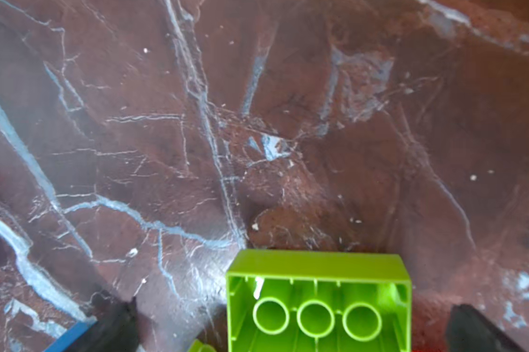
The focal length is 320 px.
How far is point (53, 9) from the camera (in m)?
0.14
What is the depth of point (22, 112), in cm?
14.5
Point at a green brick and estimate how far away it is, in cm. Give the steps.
Location: (320, 309)
Edge pixels: (227, 308), (411, 315)
Span in the image = sqrt((411 - 227)^2 + (315 - 308)^2) = 184 px
Physical span ≈ 6.5 cm
Distance = focal length * physical span / span in the image = 320 * 6.5 / 184 = 11.3 cm
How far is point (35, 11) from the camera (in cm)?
13.9
